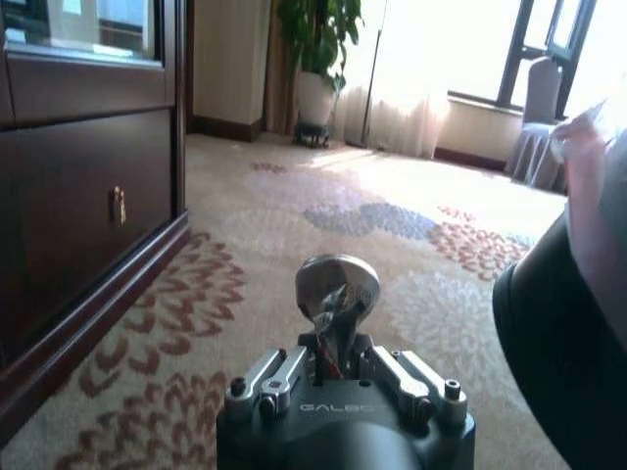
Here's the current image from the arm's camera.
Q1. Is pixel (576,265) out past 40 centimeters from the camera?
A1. no

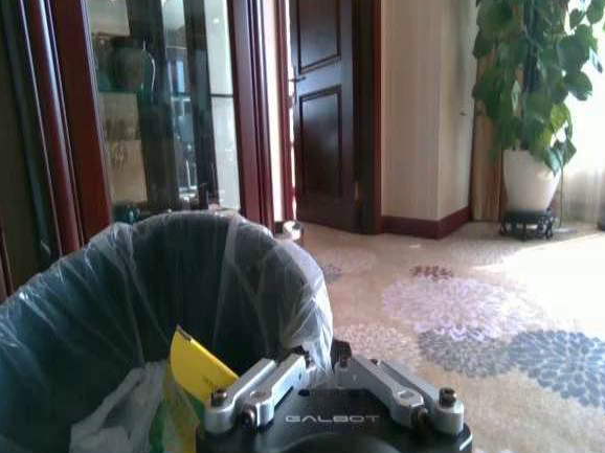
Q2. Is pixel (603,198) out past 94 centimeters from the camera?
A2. yes

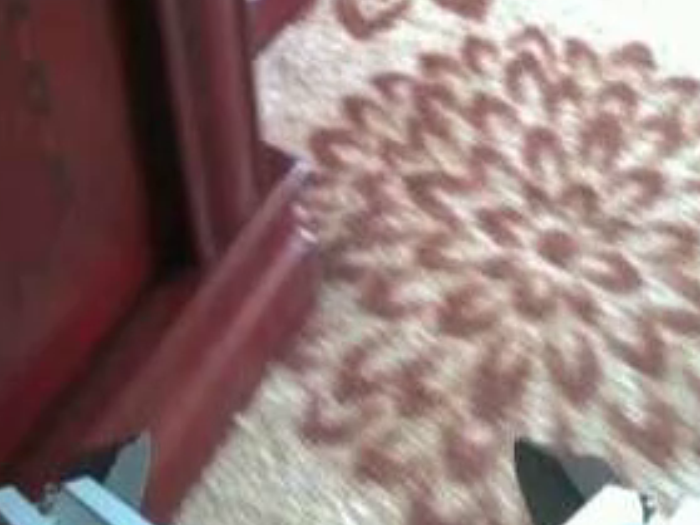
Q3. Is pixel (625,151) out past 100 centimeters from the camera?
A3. no

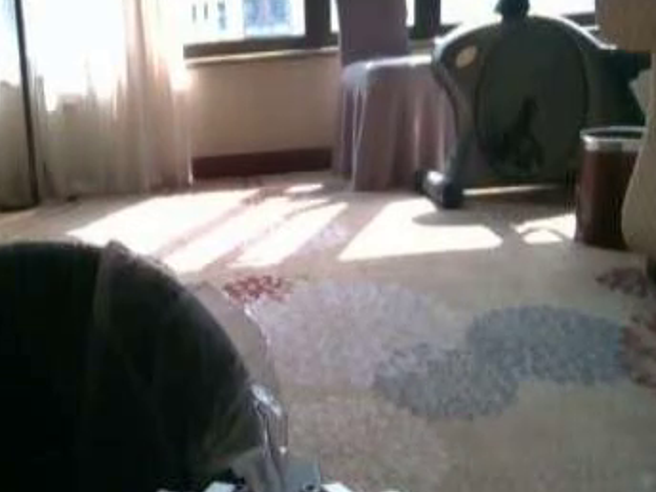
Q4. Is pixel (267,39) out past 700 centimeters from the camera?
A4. no

